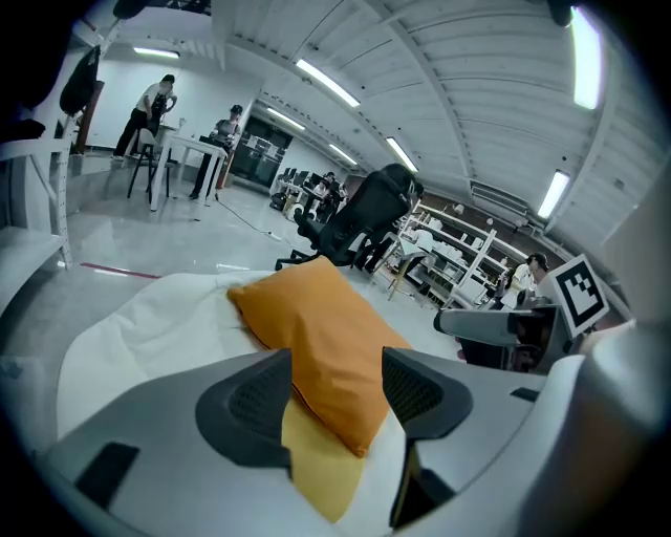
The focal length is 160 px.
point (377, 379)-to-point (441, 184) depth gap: 10.7 ft
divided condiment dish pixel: Not in this picture
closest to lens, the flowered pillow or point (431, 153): No flowered pillow in this image
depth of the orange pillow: 1.1 ft
